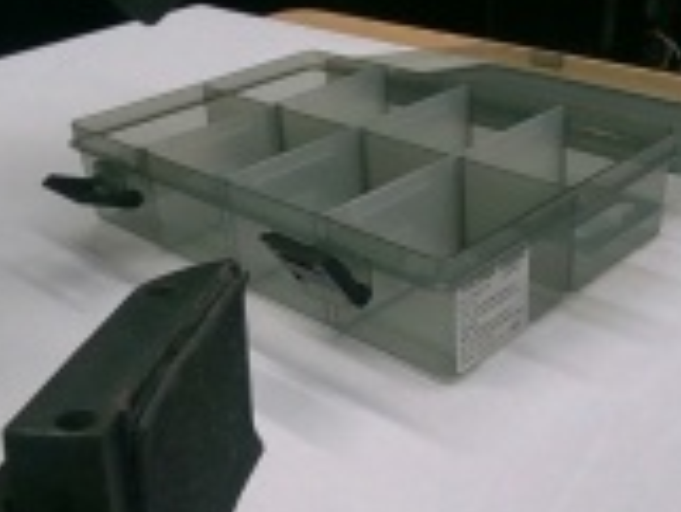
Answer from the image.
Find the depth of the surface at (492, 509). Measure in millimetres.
220 millimetres
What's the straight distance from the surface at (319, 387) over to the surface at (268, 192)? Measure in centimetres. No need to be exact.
8 centimetres
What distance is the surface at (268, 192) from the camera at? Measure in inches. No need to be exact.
13 inches
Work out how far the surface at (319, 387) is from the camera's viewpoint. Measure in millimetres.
274 millimetres
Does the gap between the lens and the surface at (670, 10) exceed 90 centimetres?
yes
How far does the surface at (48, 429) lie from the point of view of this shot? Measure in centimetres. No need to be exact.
7 centimetres
